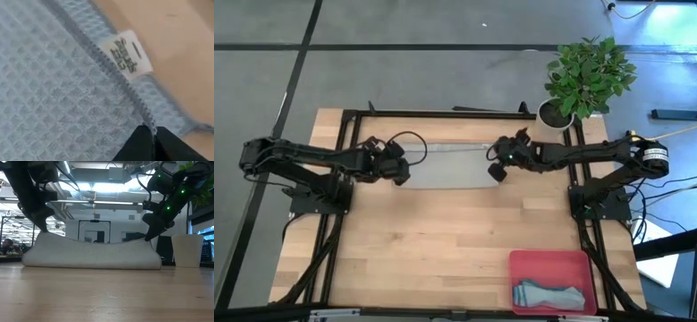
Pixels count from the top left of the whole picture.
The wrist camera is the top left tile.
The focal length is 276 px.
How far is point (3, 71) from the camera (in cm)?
20.0
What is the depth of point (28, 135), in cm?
18.6
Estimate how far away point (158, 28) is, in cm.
25.5
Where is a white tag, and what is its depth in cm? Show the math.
Pixel: (124, 53)
Endpoints: (114, 34), (136, 76)
Apparent size = √((136 − 114)² + (76 − 34)²) = 47 px
True size ≈ 4.3 cm
Distance from the camera = focal length × true size / apparent size = 276 × 4.3 / 47 = 25.3 cm
